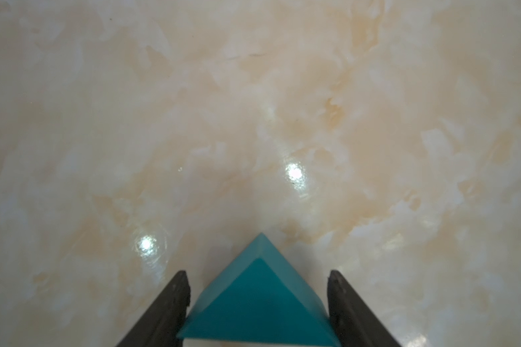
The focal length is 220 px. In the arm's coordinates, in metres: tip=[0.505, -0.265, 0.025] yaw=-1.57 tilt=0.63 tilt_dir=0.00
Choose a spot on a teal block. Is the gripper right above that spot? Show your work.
Teal block: at (259, 303)
Spot straight below the gripper: (259, 284)
Gap right in the picture ~ 0.000 m
Gap up in the picture ~ 0.002 m
Picture right, in the arm's axes = (cos(yaw), sin(yaw)) = (cos(-1.57), sin(-1.57)) = (0.001, -1.000)
Picture up, in the arm's axes = (-sin(yaw), cos(yaw)) = (1.000, 0.001)
Move = gap right * picture right + gap up * picture up = 0.000 * (0.001, -1.000) + 0.002 * (1.000, 0.001) = (0.002, 0.000) m
Target = tip + move = (0.505, -0.265) + (0.002, 0.000) = (0.507, -0.265) m
Length of the move = sqrt(0.002**2 + 0.000**2) = 0.002 m
Lined up (within 0.02 m)? 0.002 < 0.02, so yes
